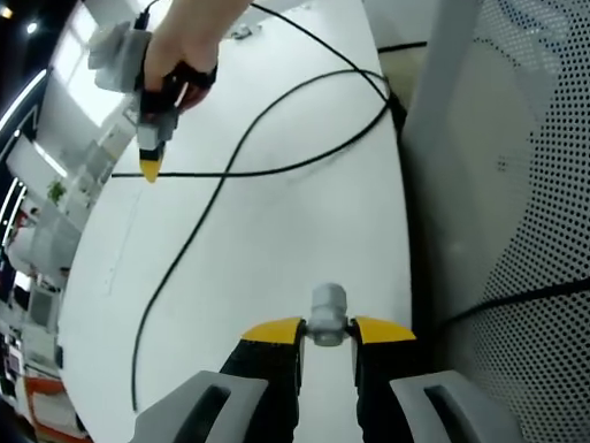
From this vantage point, how far off is pixel (305, 226)? Round it. Tell me briefly.
Pixel (305, 226) sits about 26 centimeters away.
What depth does the camera see pixel (316, 109) at? Round it. Tell me briefly.
Estimated at 37 centimeters.
I want the one farther from the camera, pixel (327, 372) or pixel (384, 117). Tell me briefly.
Pixel (384, 117) is farther.
How far does pixel (338, 177) sit from pixel (327, 372)? Round it. Tell me briefly.
approx 21 centimeters
